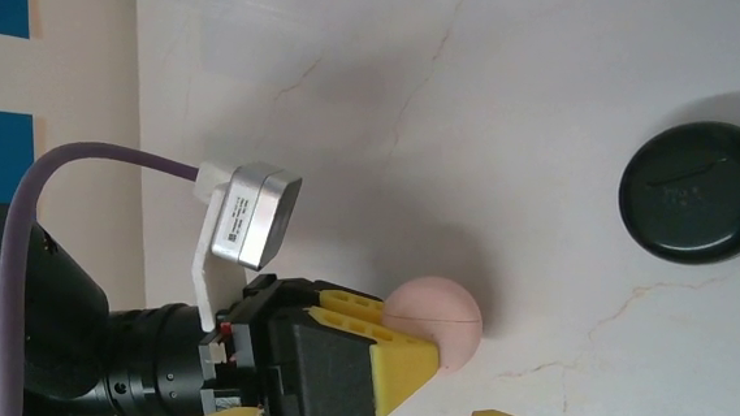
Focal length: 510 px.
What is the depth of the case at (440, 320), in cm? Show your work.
True span ~ 4.7 cm
Opposite edges: (400, 285), (475, 350)
Span in the image = sqrt((475 - 400)**2 + (350 - 285)**2) = 99 px
Distance from the camera = focal length * true span / span in the image = 510 * 4.7 / 99 = 24.2 cm
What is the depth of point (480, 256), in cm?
26.4
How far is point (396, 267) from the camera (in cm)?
31.5
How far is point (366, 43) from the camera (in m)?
0.332
